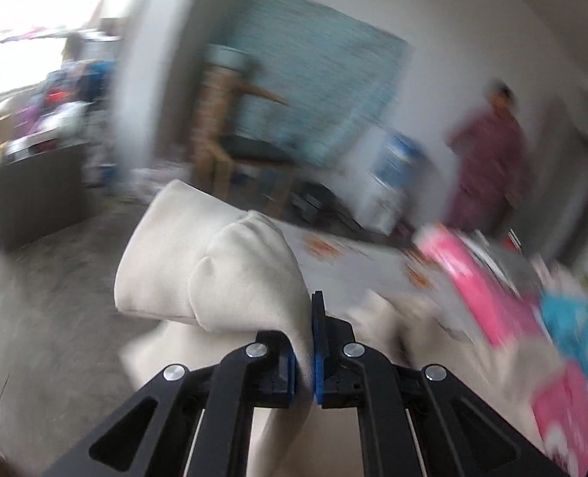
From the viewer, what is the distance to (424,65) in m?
1.530

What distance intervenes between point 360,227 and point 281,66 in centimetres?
136.3

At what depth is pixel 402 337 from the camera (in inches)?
15.78

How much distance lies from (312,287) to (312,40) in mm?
1762

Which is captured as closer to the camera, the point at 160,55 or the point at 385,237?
the point at 160,55

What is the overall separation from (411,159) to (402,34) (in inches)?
39.21

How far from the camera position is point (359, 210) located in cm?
205.4

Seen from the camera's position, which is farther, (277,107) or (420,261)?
(277,107)

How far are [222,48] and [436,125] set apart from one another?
5.579 feet

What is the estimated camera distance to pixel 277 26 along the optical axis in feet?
4.579

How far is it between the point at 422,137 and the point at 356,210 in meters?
0.828

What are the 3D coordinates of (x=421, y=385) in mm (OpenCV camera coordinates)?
(37, 43, 62)

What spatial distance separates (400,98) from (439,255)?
1.446 metres

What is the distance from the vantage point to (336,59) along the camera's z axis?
5.040 ft

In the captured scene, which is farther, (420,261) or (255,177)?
(255,177)

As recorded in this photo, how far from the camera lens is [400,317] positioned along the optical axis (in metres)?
0.404

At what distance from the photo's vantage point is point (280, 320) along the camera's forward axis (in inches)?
3.63

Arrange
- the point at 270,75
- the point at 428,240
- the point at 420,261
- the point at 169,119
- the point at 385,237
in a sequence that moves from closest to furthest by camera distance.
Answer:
1. the point at 420,261
2. the point at 428,240
3. the point at 169,119
4. the point at 270,75
5. the point at 385,237

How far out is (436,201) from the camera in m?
2.133

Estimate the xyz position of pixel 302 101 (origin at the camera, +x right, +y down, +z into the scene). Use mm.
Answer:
(52, -974, 1703)

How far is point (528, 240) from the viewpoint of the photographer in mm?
2264

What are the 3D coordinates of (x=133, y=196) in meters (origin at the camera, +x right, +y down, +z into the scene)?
(-0.917, -0.237, 1.300)

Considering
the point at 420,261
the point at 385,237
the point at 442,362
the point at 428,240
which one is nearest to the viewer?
the point at 442,362
